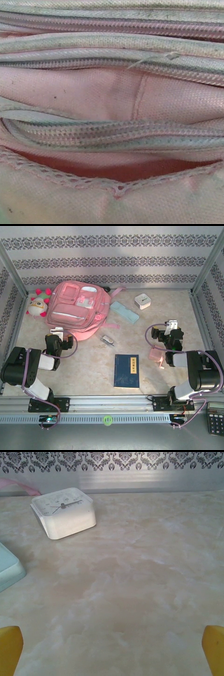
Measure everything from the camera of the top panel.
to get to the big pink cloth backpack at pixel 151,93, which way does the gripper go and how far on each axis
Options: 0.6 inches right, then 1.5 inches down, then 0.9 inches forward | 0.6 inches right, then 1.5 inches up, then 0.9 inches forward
0.6 inches right, then 1.5 inches up, then 0.9 inches forward
